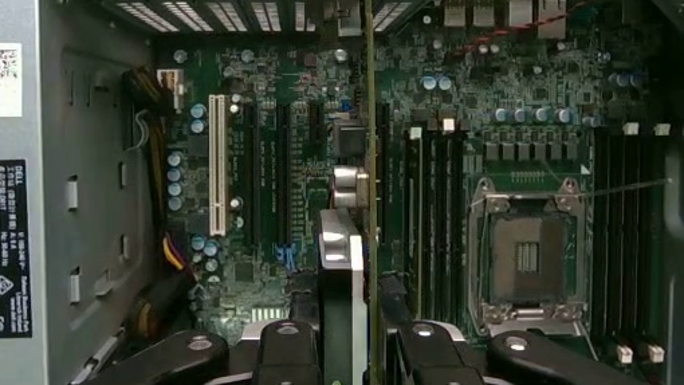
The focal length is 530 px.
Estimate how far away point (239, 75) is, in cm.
32.9
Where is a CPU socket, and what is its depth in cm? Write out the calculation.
Pixel: (526, 264)
Endpoints: (467, 256), (585, 256)
Size in the image = 585 − 467 = 118 px
True size ≈ 7.7 cm
Distance = focal length × true size / size in the image = 530 × 7.7 / 118 = 34.6 cm
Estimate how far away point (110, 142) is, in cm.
25.7
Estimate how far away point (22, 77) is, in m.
0.184
